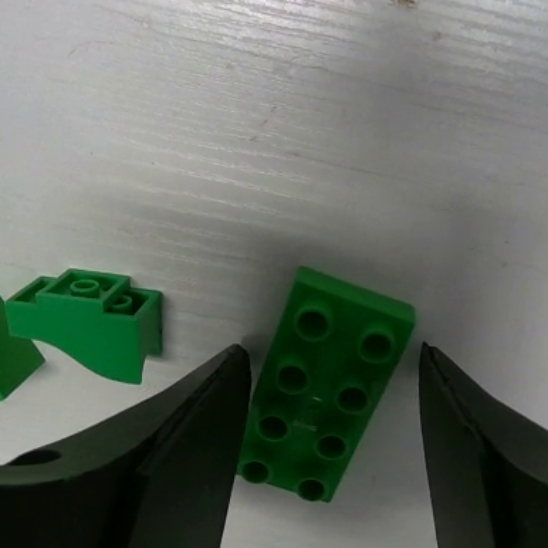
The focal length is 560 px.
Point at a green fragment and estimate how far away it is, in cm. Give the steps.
Location: (342, 338)
Edge pixels: (263, 368), (374, 409)
Apparent size = √((374 - 263)² + (409 - 368)²) = 118 px
True size ≈ 3.0 cm
Distance = focal length × true size / apparent size = 560 × 3.0 / 118 = 14.2 cm
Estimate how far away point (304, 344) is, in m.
0.14
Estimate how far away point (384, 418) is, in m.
0.16
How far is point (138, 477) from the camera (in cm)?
7.3
